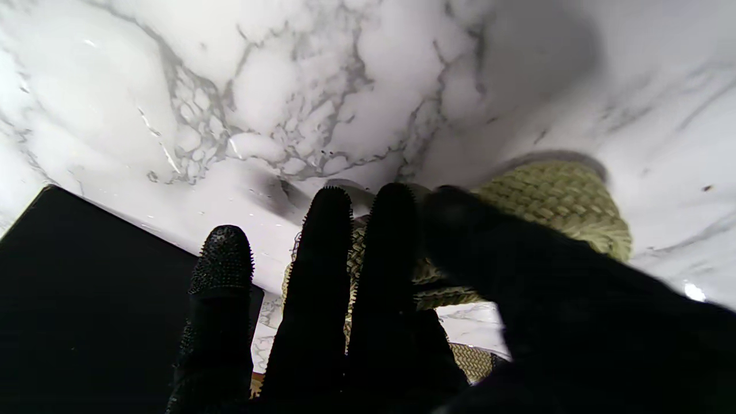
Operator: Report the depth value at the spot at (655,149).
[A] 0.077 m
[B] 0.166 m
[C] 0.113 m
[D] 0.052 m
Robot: [C] 0.113 m
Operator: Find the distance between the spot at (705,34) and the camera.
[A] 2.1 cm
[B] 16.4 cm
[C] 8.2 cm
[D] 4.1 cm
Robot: [C] 8.2 cm
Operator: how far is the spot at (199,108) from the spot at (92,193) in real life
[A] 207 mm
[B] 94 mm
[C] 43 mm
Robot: [B] 94 mm
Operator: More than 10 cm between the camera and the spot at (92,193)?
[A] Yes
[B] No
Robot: [A] Yes
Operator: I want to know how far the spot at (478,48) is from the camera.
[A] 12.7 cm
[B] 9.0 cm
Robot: [B] 9.0 cm
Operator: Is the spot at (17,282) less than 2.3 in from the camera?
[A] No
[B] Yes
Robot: [A] No
